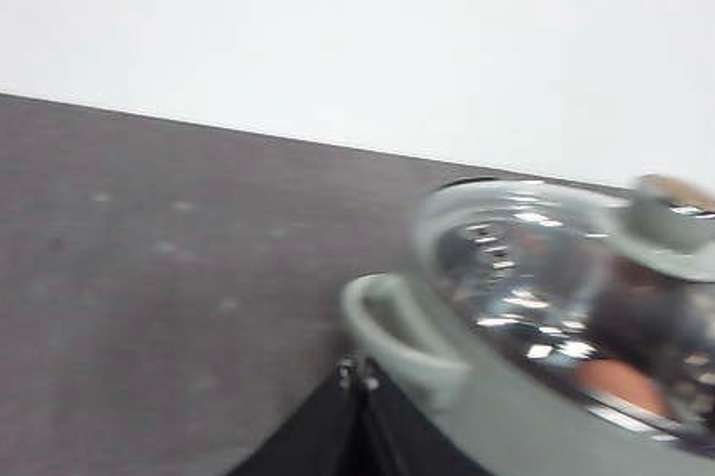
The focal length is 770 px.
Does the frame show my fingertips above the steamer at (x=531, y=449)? Yes
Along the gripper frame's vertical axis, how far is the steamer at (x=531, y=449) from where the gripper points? 11.9 cm down
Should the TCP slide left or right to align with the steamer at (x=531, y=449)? Right
